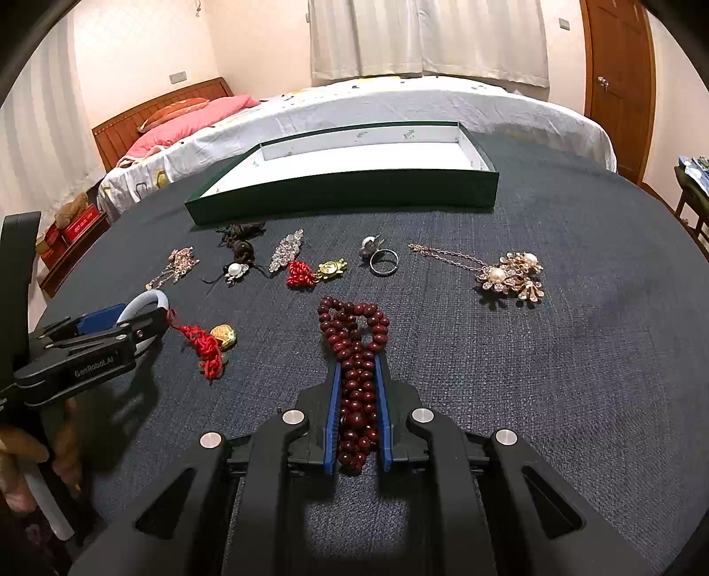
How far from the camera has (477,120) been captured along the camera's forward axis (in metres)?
0.450

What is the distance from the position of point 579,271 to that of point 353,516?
20.4cm

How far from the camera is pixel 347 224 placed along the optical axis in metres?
0.220

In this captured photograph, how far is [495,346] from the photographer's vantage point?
125 mm

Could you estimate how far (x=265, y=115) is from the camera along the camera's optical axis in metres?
0.569

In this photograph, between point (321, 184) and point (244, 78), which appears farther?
point (244, 78)

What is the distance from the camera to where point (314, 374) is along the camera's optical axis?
0.132 meters

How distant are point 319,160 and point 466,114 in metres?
0.362

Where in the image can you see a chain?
(510, 277)

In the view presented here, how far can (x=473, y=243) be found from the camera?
182mm

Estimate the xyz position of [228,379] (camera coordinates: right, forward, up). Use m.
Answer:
(-0.073, 0.136, -0.046)

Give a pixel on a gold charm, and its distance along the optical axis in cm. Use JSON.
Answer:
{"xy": [331, 269], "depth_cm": 17.6}

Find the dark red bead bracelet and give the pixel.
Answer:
(355, 355)

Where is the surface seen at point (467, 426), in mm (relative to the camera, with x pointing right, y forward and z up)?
(47, 101, -56)

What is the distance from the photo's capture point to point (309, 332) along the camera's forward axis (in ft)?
0.492

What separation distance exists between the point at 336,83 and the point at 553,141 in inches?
63.51

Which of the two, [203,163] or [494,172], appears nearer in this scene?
[494,172]

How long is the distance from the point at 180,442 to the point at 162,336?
0.090 m

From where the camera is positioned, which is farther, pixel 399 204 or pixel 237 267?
pixel 399 204

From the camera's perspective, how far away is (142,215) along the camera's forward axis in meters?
0.394
